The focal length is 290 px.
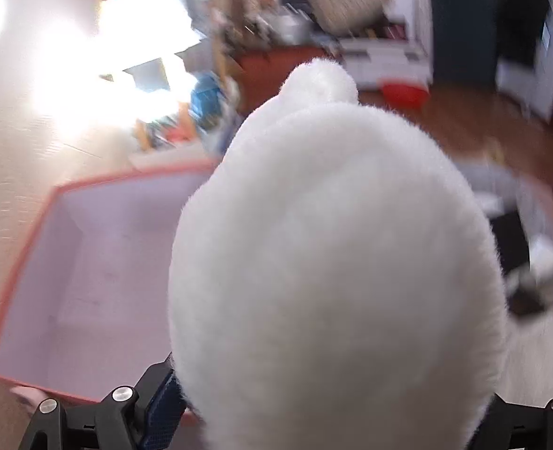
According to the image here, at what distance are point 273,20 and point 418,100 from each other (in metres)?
1.168

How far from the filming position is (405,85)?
1.899 m

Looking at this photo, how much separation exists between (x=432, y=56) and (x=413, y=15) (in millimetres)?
428

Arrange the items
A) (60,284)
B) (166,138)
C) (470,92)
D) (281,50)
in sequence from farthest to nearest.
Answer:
(470,92)
(281,50)
(166,138)
(60,284)

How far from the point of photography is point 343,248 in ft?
0.162

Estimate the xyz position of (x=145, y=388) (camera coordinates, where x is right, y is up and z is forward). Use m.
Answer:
(-0.040, -0.047, 0.070)

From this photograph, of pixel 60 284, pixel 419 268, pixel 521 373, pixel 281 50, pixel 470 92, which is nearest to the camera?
pixel 419 268

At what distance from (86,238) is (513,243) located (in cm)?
66.0

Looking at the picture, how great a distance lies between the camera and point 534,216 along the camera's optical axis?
41.8 centimetres

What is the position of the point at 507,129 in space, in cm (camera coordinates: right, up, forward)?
(168.6, 77.6, 158.5)

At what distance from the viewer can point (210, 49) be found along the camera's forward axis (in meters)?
0.969

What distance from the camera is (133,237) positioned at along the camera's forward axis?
1.453 ft

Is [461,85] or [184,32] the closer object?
[184,32]

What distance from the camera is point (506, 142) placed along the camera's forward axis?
56.48 inches

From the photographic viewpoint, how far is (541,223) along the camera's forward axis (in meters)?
0.406

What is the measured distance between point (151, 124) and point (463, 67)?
2.802m

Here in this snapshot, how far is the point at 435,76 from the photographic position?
2.153 m

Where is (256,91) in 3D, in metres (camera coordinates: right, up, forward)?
(-0.110, 0.690, 1.389)

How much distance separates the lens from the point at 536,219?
41.2 centimetres

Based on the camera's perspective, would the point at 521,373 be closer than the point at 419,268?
No

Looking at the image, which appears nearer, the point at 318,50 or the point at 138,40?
the point at 138,40

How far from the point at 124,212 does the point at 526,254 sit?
0.586 m

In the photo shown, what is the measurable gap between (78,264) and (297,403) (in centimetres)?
50.6
